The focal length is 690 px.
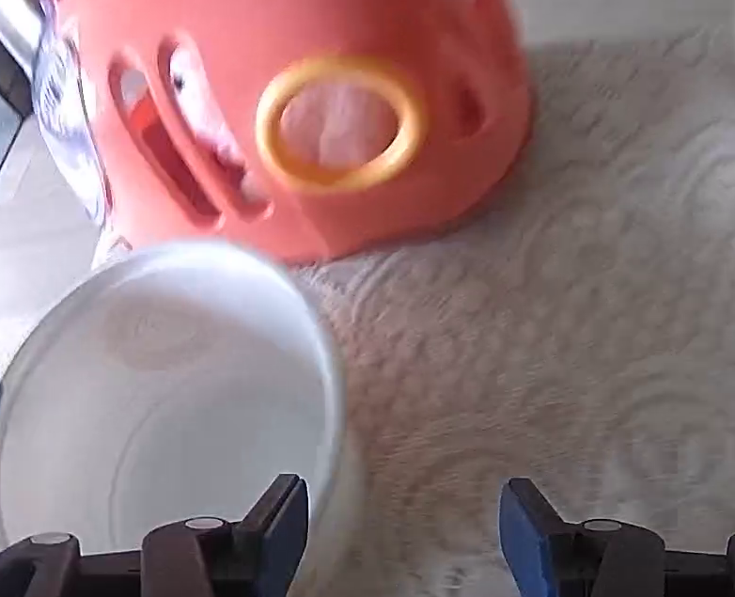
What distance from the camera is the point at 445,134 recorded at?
0.253 meters

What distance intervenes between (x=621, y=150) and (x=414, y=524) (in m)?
0.190

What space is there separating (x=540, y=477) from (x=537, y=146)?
0.157 meters

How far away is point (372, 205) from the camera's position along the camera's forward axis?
269mm

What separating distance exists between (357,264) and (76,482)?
15.5 centimetres

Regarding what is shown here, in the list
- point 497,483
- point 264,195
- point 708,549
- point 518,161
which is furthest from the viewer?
point 518,161

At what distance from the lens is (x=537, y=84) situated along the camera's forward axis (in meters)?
0.340

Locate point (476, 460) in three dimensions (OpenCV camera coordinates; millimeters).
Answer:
(40, 60, 253)

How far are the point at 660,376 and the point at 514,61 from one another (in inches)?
5.50

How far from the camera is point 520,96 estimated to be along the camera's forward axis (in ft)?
0.932

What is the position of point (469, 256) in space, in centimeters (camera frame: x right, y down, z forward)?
(4.4, -1.8, 30.0)

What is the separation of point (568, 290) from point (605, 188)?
5.5cm

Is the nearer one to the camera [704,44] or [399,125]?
[399,125]

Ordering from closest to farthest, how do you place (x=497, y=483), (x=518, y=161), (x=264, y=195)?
1. (x=497, y=483)
2. (x=264, y=195)
3. (x=518, y=161)

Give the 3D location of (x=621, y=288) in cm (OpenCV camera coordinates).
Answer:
(10.2, -0.5, 27.0)

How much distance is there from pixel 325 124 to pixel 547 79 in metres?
0.155

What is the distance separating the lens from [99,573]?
83 mm

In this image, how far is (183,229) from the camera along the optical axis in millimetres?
288

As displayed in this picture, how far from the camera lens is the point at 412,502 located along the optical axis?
0.827 ft

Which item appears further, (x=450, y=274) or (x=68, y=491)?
(x=450, y=274)

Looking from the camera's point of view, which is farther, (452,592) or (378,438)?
(378,438)

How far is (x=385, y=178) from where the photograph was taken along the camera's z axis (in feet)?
0.831

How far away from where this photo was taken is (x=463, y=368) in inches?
10.79
